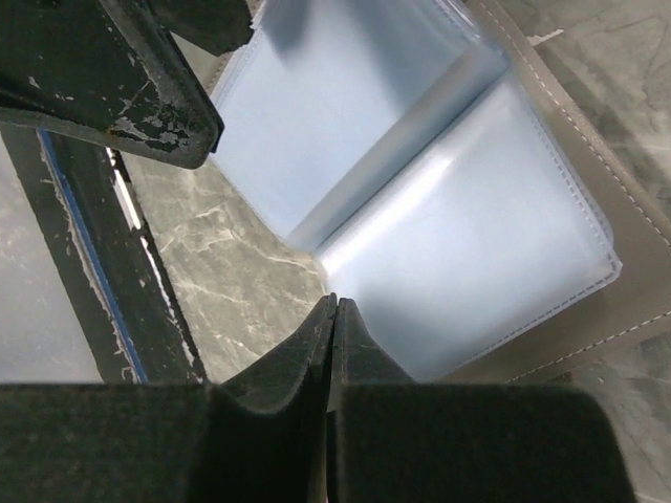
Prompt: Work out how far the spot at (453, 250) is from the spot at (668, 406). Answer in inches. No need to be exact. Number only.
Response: 3

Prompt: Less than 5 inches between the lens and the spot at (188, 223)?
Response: no

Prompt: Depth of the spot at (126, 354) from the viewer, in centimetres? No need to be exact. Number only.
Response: 30

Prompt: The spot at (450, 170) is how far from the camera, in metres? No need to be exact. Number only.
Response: 0.12

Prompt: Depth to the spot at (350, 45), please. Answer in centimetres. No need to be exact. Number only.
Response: 13

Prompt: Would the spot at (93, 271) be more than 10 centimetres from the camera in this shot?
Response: yes

